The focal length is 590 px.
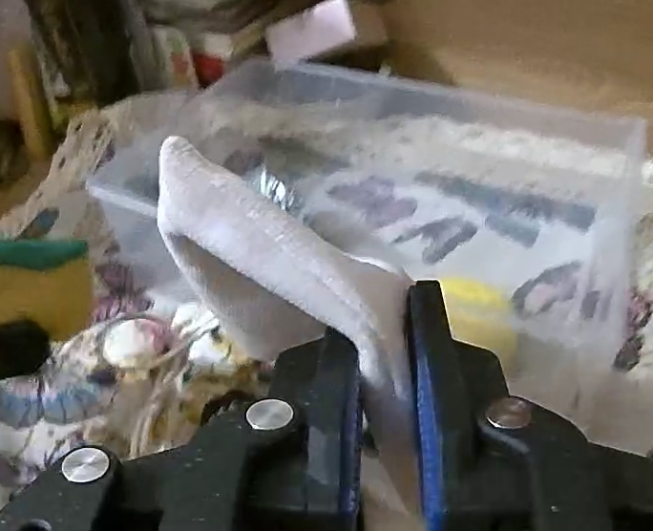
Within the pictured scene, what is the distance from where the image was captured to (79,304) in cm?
17.7

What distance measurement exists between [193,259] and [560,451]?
3.27 inches

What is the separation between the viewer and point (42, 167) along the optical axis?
18.33 inches

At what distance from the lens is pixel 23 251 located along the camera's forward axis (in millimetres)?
172

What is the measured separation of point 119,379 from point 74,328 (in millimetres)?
115

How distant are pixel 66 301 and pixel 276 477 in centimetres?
12.6

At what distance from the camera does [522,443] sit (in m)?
0.073

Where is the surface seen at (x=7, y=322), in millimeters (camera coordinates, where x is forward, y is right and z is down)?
(170, -102, 22)

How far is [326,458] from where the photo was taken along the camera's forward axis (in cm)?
7.4

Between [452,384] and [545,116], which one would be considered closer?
[452,384]

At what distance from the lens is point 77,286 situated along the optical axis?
17.6 centimetres

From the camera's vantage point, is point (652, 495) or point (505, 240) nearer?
point (652, 495)

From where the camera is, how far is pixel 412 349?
0.101 meters

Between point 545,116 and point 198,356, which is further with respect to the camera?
point 545,116

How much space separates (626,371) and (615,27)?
0.260 metres

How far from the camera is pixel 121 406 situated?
0.271 meters

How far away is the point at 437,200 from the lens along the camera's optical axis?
37.2 centimetres

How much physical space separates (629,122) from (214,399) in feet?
0.826

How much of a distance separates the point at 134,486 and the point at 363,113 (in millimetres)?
339

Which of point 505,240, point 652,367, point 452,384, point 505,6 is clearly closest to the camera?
point 452,384

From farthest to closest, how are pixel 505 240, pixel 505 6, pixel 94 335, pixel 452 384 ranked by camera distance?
pixel 505 6, pixel 505 240, pixel 94 335, pixel 452 384

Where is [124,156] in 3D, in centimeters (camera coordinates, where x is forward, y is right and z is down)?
(30.3, -11.0, -5.6)

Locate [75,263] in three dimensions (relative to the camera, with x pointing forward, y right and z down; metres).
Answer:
(0.178, -0.080, 0.002)
